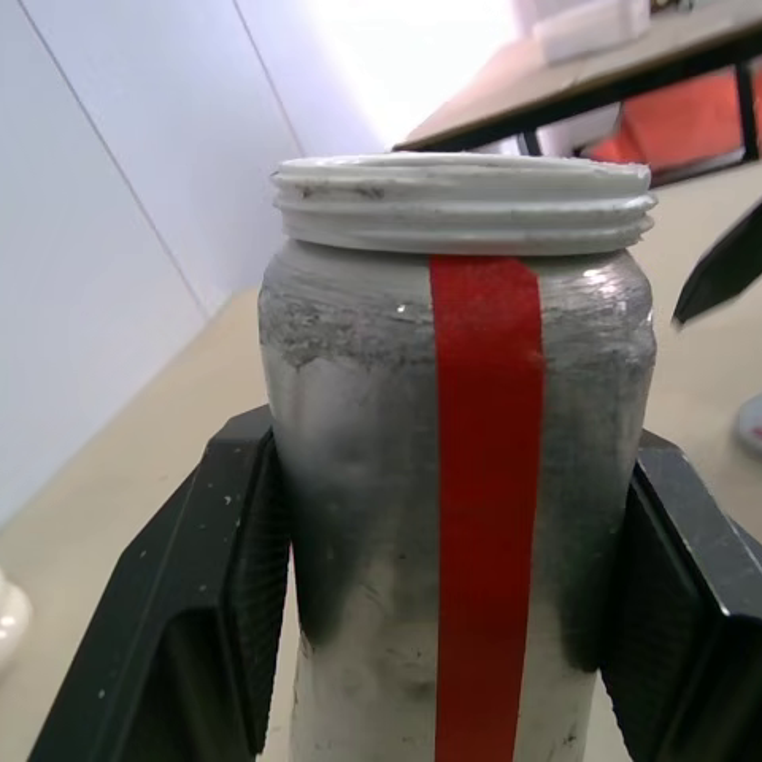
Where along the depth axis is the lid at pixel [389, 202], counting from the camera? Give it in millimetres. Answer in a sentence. The range from the camera to the lid at pixel [389, 202] is 59mm.
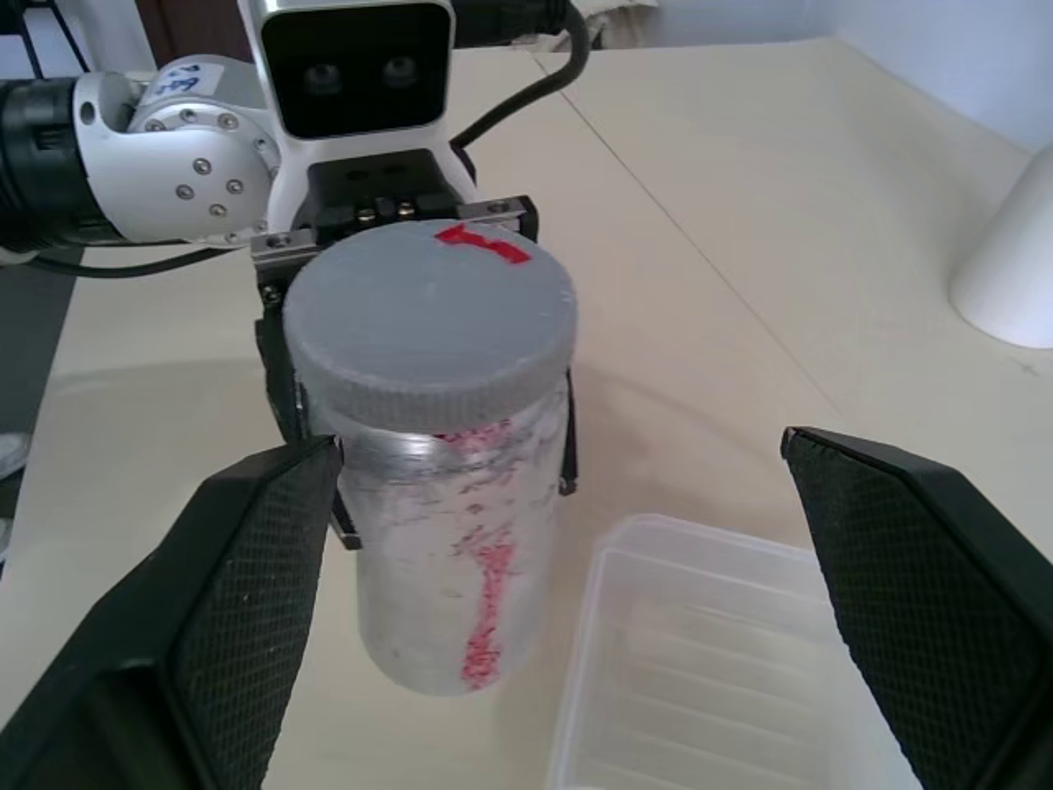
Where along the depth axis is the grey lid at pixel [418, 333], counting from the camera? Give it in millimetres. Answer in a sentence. The range from the camera to the grey lid at pixel [418, 333] is 100mm.
